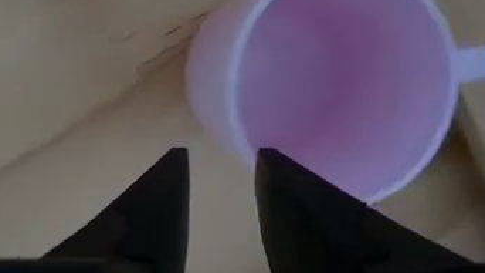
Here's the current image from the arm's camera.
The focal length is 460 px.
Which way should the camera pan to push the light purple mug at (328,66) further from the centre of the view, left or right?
left
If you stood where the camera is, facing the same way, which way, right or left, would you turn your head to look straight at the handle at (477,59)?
right
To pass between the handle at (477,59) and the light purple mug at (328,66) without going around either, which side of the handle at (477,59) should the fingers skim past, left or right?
left
